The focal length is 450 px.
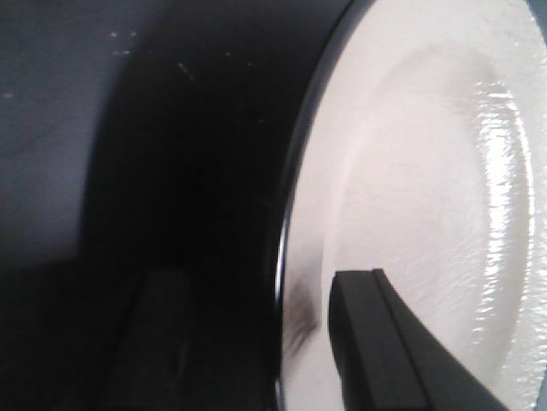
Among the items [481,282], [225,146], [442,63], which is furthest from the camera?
[481,282]

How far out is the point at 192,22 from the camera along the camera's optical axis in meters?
0.124

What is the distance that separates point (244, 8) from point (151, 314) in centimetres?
9.6

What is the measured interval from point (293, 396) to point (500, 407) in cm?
6.2

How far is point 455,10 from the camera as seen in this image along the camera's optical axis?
5.58 inches

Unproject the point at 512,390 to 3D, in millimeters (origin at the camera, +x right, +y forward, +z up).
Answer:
(119, 231, -92)

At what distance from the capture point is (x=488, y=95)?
0.186 meters

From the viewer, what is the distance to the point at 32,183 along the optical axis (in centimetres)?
10.3

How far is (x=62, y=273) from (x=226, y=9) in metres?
0.086

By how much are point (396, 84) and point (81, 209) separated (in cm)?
10.7

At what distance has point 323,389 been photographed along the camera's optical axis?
0.443ft

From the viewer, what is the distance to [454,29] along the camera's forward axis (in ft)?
0.480

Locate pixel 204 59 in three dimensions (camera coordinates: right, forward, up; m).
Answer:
(-0.020, 0.128, 0.042)

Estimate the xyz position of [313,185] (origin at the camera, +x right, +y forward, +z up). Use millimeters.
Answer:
(10, 110, 5)

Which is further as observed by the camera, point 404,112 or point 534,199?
point 534,199

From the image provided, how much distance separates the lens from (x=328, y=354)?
133 millimetres

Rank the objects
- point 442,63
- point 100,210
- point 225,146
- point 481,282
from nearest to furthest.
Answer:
point 100,210 → point 225,146 → point 442,63 → point 481,282

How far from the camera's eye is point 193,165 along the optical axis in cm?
12.9

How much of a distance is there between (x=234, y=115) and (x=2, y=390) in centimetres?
9.2

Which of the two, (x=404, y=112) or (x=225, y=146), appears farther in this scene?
(x=404, y=112)

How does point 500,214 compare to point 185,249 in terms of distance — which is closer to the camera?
point 185,249

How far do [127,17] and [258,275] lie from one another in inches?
3.26

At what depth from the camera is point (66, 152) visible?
4.20 inches
